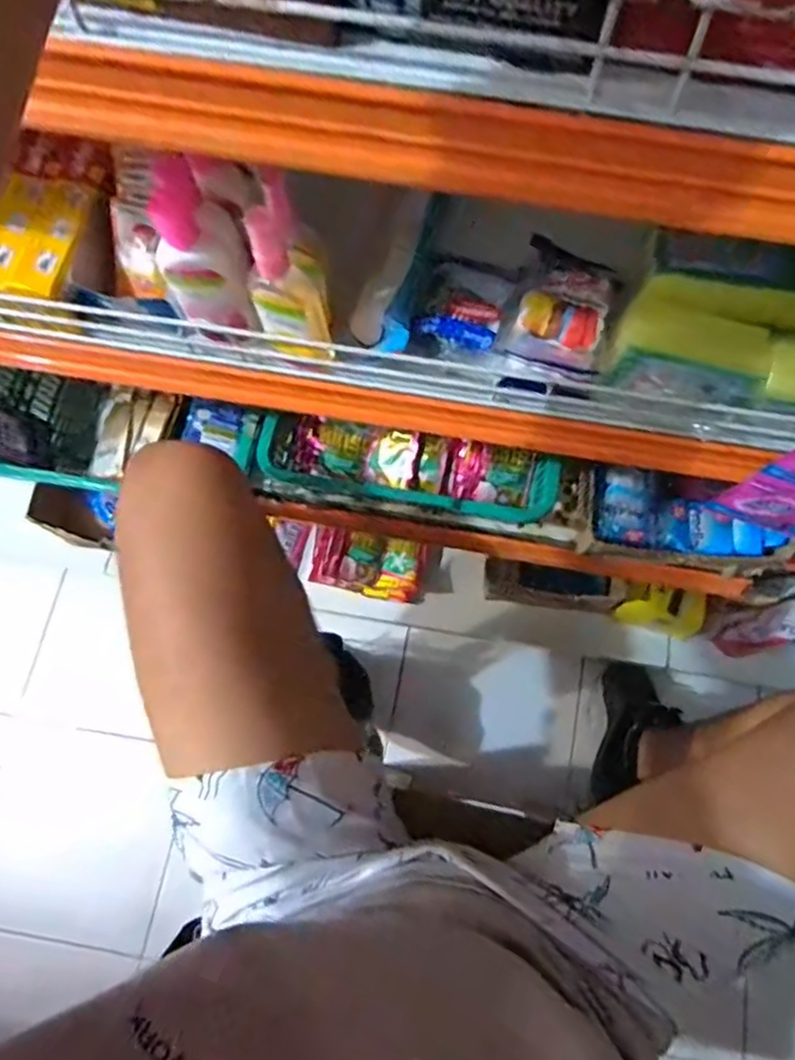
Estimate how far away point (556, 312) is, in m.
0.45
